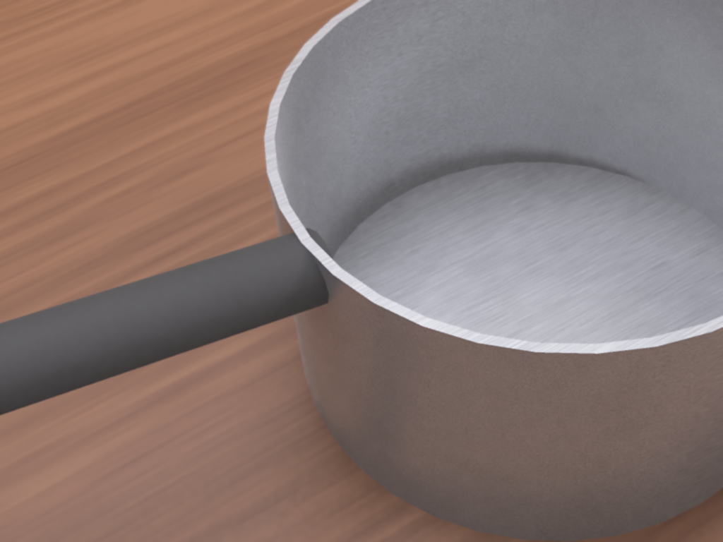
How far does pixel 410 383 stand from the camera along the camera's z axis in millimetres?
353

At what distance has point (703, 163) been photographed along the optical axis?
0.461m

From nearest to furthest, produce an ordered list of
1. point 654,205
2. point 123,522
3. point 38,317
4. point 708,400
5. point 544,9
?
point 38,317
point 708,400
point 123,522
point 544,9
point 654,205

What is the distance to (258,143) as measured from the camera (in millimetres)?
519

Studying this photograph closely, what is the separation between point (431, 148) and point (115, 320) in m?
0.189

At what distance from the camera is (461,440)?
36.2cm

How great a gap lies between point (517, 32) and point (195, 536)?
0.203m

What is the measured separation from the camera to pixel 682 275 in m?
0.456

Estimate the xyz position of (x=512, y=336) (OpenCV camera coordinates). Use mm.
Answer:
(51, 22, 442)

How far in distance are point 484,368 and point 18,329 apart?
0.382ft

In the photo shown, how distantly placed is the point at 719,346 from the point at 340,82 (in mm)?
161

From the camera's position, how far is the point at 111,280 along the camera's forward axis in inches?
18.67

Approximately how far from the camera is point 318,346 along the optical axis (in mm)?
386

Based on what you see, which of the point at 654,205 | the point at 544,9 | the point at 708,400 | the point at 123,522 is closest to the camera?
the point at 708,400

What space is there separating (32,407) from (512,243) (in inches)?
6.98

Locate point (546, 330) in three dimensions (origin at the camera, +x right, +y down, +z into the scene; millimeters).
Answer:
(63, 20, 443)

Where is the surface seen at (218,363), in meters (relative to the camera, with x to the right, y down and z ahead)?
(-0.049, 0.032, 0.446)

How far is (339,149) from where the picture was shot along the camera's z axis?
447 mm

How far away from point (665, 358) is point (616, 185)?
6.71 inches

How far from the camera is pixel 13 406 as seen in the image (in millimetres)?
317

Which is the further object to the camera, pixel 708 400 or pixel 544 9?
pixel 544 9
